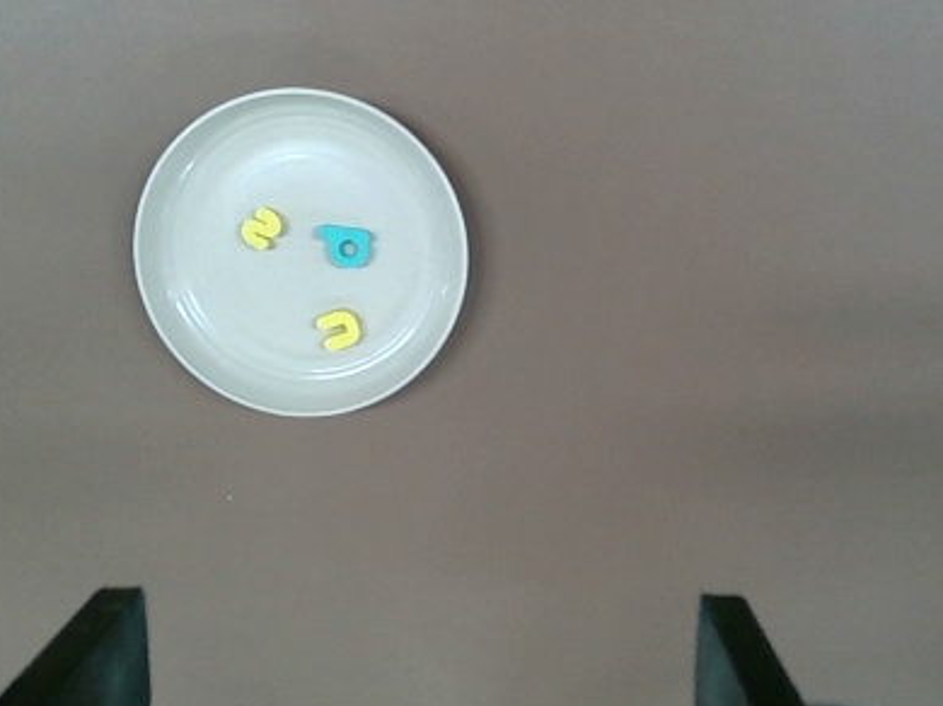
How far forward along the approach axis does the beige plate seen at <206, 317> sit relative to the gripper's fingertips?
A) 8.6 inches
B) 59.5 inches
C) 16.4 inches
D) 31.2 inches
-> C)
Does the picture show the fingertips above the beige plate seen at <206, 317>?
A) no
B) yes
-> A)
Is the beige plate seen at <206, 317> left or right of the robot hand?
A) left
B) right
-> A)
